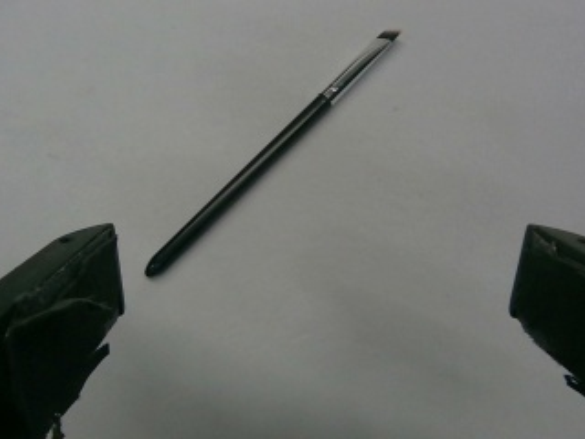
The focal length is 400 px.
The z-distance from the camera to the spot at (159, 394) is 14.4 cm.
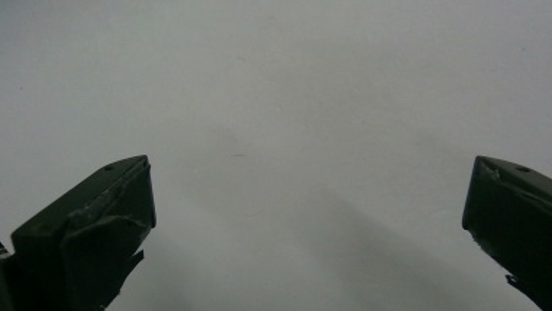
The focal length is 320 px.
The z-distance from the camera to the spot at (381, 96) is 16.5 cm.
